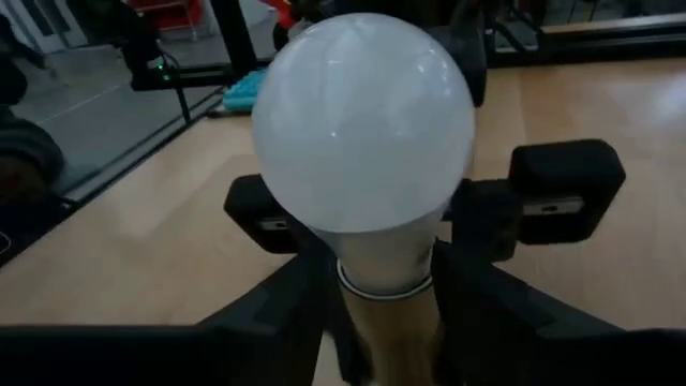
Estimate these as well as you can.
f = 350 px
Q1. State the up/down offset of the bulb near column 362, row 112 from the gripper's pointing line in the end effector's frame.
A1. 1.8 inches up

